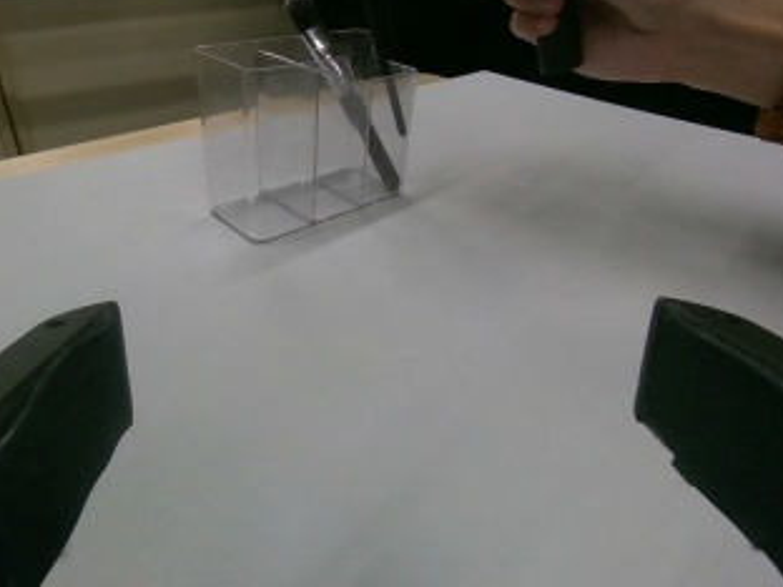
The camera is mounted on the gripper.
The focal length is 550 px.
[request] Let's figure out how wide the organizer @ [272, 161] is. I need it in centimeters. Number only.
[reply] 13.0
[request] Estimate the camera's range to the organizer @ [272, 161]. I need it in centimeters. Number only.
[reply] 30.0
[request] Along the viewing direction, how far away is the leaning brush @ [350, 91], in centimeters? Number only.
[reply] 31.1
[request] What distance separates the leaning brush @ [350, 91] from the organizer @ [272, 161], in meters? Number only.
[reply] 0.062
